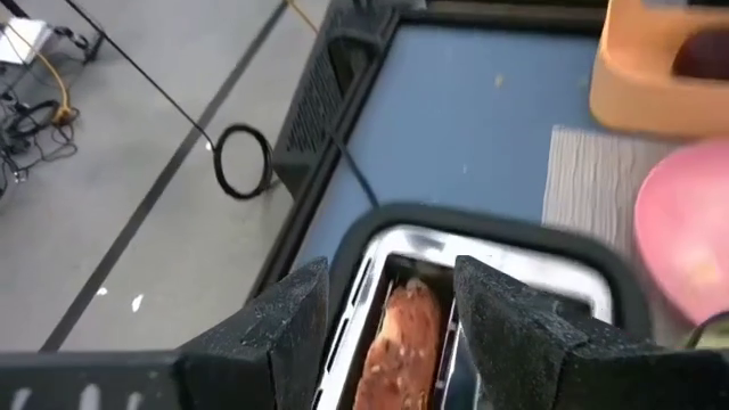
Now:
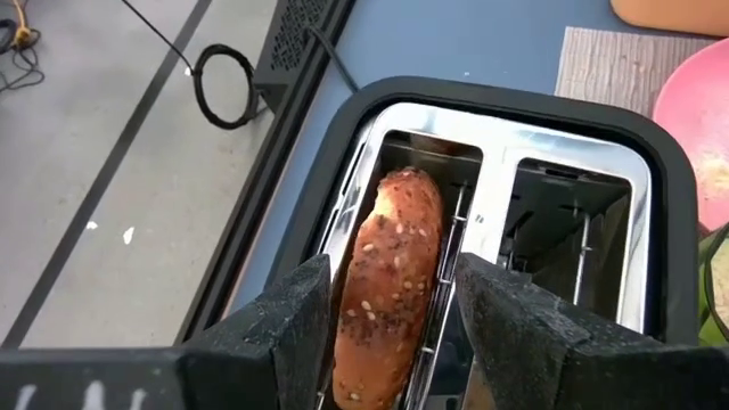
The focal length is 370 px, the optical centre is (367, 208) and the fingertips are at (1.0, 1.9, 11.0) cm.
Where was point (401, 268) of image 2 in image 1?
[403, 387]
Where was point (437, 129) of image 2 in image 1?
[433, 253]
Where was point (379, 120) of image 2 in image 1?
[384, 239]
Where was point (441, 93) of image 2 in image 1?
[437, 220]
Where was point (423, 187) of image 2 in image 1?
[423, 307]
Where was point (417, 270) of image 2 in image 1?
[416, 388]
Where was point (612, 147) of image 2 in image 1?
[578, 270]
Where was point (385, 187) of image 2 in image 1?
[392, 307]
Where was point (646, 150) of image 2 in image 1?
[606, 272]
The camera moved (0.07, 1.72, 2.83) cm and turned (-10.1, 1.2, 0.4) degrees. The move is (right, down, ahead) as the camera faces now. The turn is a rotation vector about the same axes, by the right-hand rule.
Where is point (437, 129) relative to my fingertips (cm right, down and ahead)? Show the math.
Match in image 1: (433, 253)
Lens distortion: small
With the camera's turn undone = (433, 253) rotated by (10.1, -1.2, -0.4) degrees = (425, 187)
Shift in y = 187 - 129 = 58 px
Pixels from centre = 187 - 208 = -21 px
Depth = (focal length * move down - pixels from centre * move ahead) / shift = (370 * 1.72 - (-21) * 2.83) / 58 = (636.4 - (-59.43)) / 58 = 695.83 / 58 = 12.0 cm
Right of the camera = (x - centre x) * depth / focal length = (437 - 367) * 12.0 / 370 = 2.3 cm
Down from the camera = (y - centre y) * depth / focal length = (129 - 208) * 12.0 / 370 = -2.6 cm
Offset = (right, down, depth) - fingertips = (2.3, -2.6, 12.0) - (1.0, 1.9, 11.0) = (1.3, -4.5, 1.0) cm
Would closing now pinch that exact spot? no
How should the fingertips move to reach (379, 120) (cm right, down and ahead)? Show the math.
Match in image 1: (384, 239)
Lens distortion: small
With the camera's turn undone = (384, 239) rotated by (10.1, -1.2, -0.4) degrees = (376, 174)
Shift in y = 174 - 120 = 54 px
Pixels from centre = 174 - 208 = -34 px
Depth = (focal length * move down - pixels from centre * move ahead) / shift = (370 * 1.72 - (-34) * 2.83) / 54 = (636.4 - (-96.22)) / 54 = 732.62 / 54 = 13.6 cm
Right of the camera = (x - centre x) * depth / focal length = (379 - 367) * 13.6 / 370 = 0.4 cm
Down from the camera = (y - centre y) * depth / focal length = (120 - 208) * 13.6 / 370 = -3.2 cm
Offset = (right, down, depth) - fingertips = (0.4, -3.2, 13.6) - (1.0, 1.9, 11.0) = (-0.6, -5.1, 2.6) cm
Would closing now pinch that exact spot? no
